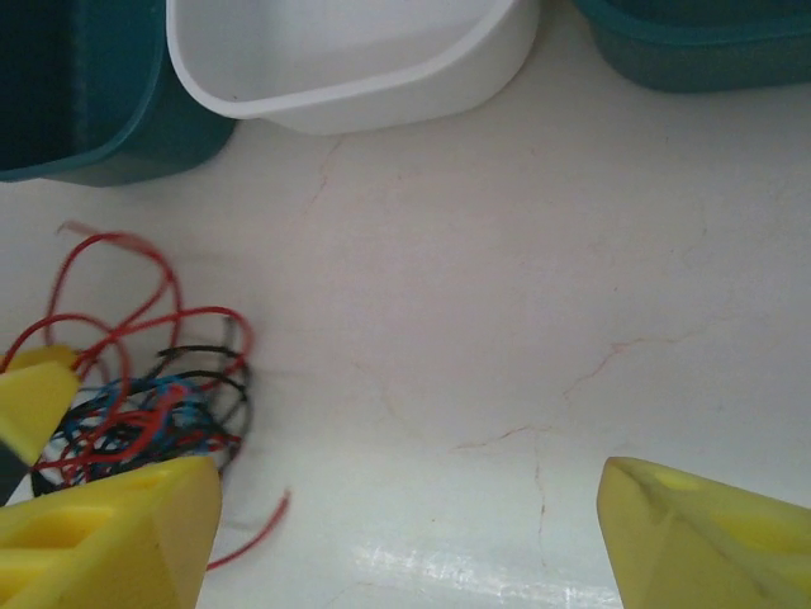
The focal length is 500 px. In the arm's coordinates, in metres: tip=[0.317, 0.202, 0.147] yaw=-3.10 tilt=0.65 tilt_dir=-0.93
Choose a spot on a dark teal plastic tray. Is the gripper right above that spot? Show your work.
Dark teal plastic tray: at (672, 45)
Going straight down, the gripper lands at: (528, 397)
Gap right in the picture ≈ 0.053 m
Gap up in the picture ≈ 0.111 m
Picture right, in the arm's axes = (cos(yaw), sin(yaw)) = (cos(-3.10), sin(-3.10)) = (-0.999, -0.042)
Picture up, in the arm's axes = (-sin(yaw), cos(yaw)) = (0.042, -0.999)
Move = gap right · picture right + gap up · picture up = 0.053 · (-0.999, -0.042) + 0.111 · (0.042, -0.999) = (-0.048, -0.113) m
New position = tip + move = (0.317, 0.202) + (-0.048, -0.113) = (0.269, 0.089) m
Distance to move = √((-0.048)² + (-0.113)²) = 0.123 m
Lined up (within 0.02 m)? 0.123 ≥ 0.02, so no
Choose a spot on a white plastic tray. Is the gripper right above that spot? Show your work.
White plastic tray: at (313, 66)
Going straight down, the gripper lands at: (528, 397)
Gap right in the picture ≈ -0.108 m
Gap up in the picture ≈ 0.168 m
Picture right, in the arm's axes = (cos(yaw), sin(yaw)) = (cos(-3.10), sin(-3.10)) = (-0.999, -0.042)
Picture up, in the arm's axes = (-sin(yaw), cos(yaw)) = (0.042, -0.999)
Move = gap right · picture right + gap up · picture up = -0.108 · (-0.999, -0.042) + 0.168 · (0.042, -0.999) = (0.115, -0.163) m
New position = tip + move = (0.317, 0.202) + (0.115, -0.163) = (0.432, 0.039) m
Distance to move = √(0.115² + (-0.163)²) = 0.199 m
Lined up (within 0.02 m)? 0.199 ≥ 0.02, so no
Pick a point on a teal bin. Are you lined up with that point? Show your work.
Teal bin: at (96, 111)
Going straight down, the gripper lands at: (528, 397)
Gap right in the picture ≈ -0.280 m
Gap up in the picture ≈ 0.175 m
Picture right, in the arm's axes = (cos(yaw), sin(yaw)) = (cos(-3.10), sin(-3.10)) = (-0.999, -0.042)
Picture up, in the arm's axes = (-sin(yaw), cos(yaw)) = (0.042, -0.999)
Move = gap right · picture right + gap up · picture up = -0.280 · (-0.999, -0.042) + 0.175 · (0.042, -0.999) = (0.287, -0.163) m
New position = tip + move = (0.317, 0.202) + (0.287, -0.163) = (0.604, 0.039) m
Distance to move = √(0.287² + (-0.163)²) = 0.330 m
Lined up (within 0.02 m)? 0.330 ≥ 0.02, so no
